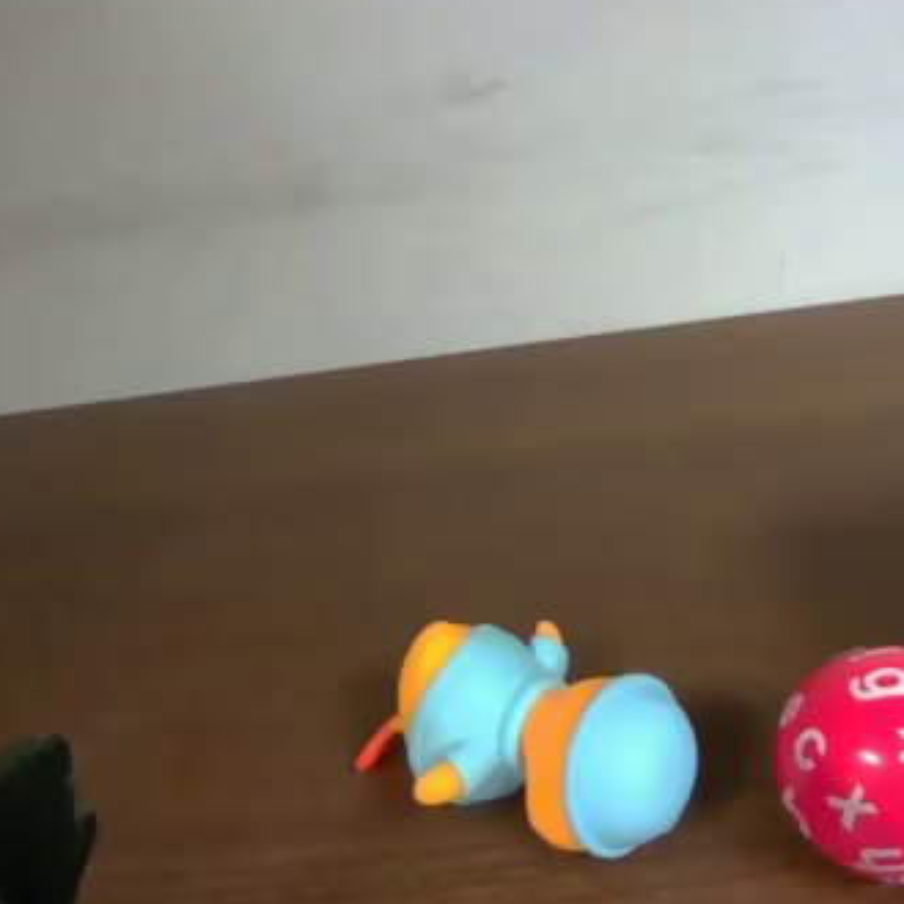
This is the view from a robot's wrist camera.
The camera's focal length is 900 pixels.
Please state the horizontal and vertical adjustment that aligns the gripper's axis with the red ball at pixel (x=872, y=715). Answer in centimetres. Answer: right: 9.5 cm / down: 9.3 cm
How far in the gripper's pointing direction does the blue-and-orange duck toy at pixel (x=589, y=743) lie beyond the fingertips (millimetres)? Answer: 121 mm
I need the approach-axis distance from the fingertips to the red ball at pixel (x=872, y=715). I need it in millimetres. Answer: 113 mm
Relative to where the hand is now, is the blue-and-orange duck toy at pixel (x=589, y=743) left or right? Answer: right
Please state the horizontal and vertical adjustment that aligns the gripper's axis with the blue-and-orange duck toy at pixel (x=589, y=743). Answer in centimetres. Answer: right: 2.0 cm / down: 11.1 cm
